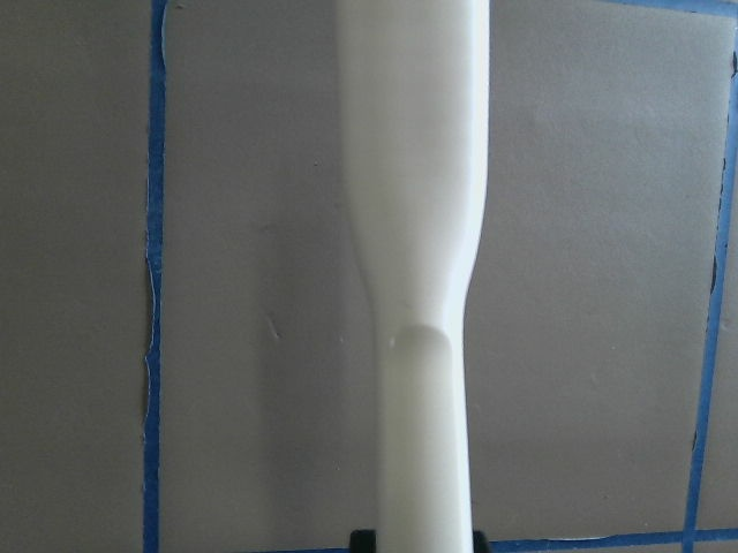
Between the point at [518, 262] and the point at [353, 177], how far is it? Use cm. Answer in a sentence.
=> The point at [518, 262] lies at a distance from the point at [353, 177] of about 25.5 cm.
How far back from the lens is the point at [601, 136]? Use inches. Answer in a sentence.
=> Seen from the camera, the point at [601, 136] lies at a depth of 14.8 in.
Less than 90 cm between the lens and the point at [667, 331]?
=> yes
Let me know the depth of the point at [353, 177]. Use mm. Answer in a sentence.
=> The point at [353, 177] sits 148 mm from the camera.
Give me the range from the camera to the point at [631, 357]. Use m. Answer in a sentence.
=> From where the picture was taken, the point at [631, 357] is about 0.398 m away.
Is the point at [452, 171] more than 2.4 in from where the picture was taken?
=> yes
